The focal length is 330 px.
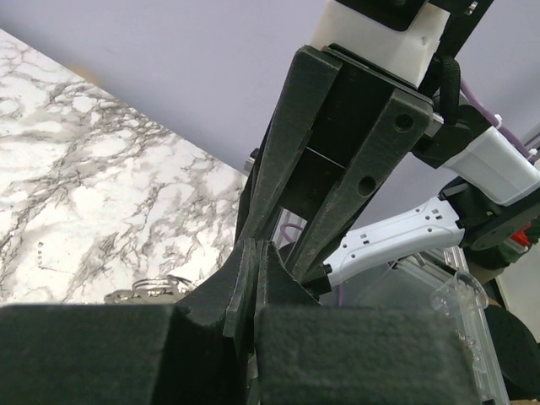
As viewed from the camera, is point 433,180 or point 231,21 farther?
point 433,180

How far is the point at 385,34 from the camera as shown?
14.8 centimetres

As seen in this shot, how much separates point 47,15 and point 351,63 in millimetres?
795

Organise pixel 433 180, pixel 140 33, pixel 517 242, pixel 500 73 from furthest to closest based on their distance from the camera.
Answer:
pixel 517 242, pixel 433 180, pixel 140 33, pixel 500 73

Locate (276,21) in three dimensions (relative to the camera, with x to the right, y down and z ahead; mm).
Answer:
(6, -330, 585)

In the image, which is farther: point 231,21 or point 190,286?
point 231,21

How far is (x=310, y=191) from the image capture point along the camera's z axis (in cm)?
20.0

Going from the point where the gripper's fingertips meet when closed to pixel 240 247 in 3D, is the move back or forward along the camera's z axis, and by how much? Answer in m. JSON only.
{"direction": "back", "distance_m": 0.019}

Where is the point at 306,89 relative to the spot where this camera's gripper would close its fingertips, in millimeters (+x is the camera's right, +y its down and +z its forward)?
(22, -73, 4)

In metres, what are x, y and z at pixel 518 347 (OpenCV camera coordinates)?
(0.875, 0.501, 1.164)

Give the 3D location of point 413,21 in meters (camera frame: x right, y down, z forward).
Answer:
(0.061, -0.081, 0.143)

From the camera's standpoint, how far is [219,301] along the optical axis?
0.079 meters

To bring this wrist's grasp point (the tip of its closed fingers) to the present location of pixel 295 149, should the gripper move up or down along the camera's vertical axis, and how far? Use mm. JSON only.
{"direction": "up", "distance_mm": 46}

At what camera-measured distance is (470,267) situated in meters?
1.919

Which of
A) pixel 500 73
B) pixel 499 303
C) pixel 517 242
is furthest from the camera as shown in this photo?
pixel 499 303

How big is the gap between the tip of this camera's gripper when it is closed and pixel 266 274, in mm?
49

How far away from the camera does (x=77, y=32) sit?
2.232 ft

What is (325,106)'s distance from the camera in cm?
16.4

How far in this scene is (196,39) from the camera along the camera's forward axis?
24.97 inches

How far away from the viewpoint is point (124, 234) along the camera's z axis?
51.7 centimetres

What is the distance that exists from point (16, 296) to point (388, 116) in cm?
46.4

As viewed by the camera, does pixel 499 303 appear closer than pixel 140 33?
No

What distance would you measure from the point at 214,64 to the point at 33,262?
467mm

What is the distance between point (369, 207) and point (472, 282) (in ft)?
1.061

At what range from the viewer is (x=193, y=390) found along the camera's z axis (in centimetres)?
4.6

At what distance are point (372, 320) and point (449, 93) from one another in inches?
9.87

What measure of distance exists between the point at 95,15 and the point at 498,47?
2.442ft
